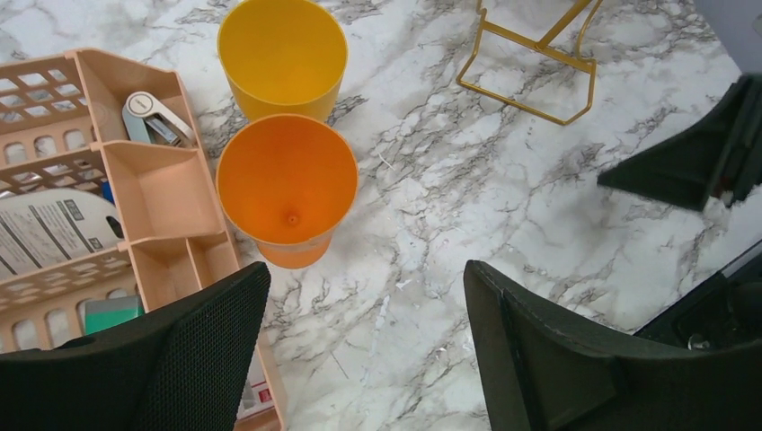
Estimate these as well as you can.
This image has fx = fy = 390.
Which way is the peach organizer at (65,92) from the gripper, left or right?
Left

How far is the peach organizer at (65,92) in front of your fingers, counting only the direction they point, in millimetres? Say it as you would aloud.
Two hundred twenty-nine millimetres

